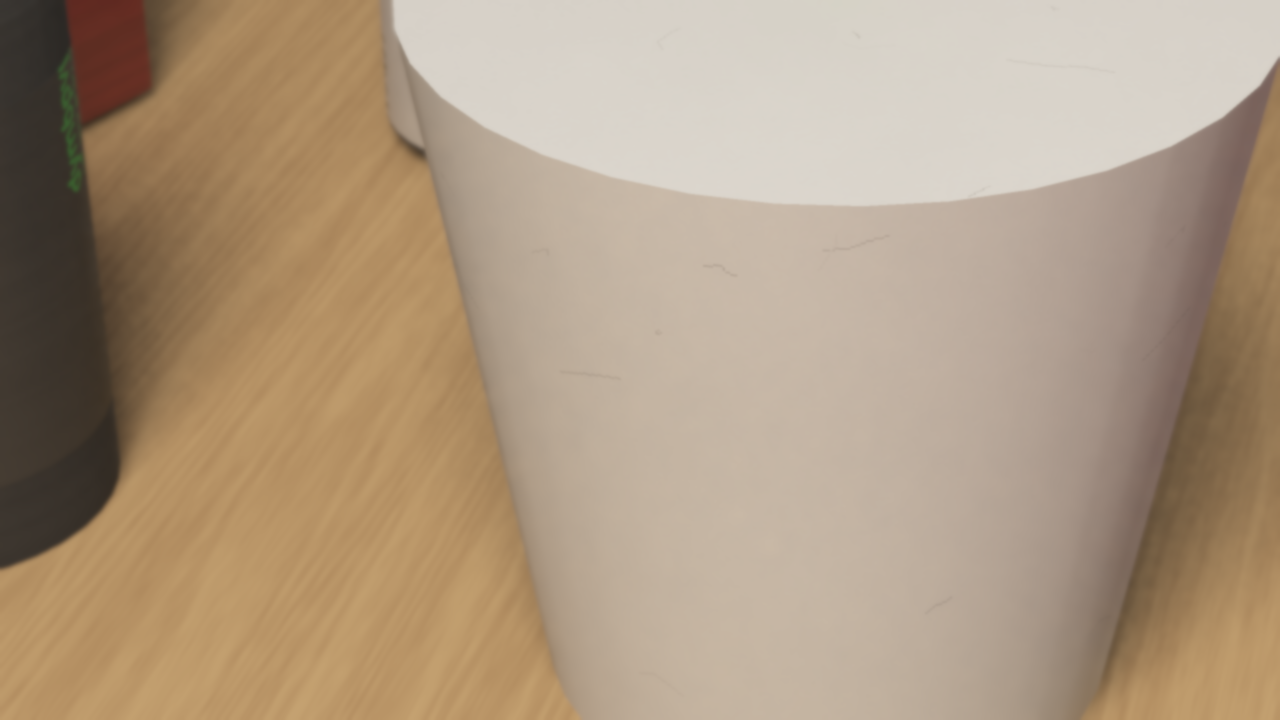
What's the distance to the spot at (11, 258) from the camera position, in millimeters? Number only.
489
Range to the spot at (973, 422), in millimeters? Number only.
414
Less than 280mm between the lens and the spot at (835, 688)?
no
Let me know the depth of the spot at (701, 235). In millimeters, please. Number only.
395
Would the spot at (813, 272) be more than 200mm from the camera in this shot?
yes
Need to know how much deeper the spot at (427, 186) is than the spot at (1064, 630). In millimeters, please. Number only.
164
What is the true 3D distance from the spot at (835, 688) to the spot at (973, 422), in millimeters? Number only.
49
